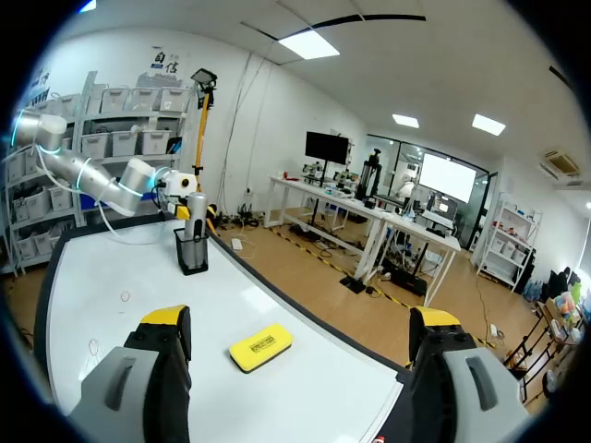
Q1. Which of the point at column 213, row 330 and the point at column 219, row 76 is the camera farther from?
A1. The point at column 219, row 76

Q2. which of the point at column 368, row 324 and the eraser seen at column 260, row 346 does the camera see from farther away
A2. The point at column 368, row 324

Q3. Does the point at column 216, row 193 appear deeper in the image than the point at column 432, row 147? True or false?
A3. False

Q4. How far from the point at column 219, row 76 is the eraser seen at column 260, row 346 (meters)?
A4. 2.93 m

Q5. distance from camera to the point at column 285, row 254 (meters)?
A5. 2.23 m

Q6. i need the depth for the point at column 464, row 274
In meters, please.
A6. 2.42 m

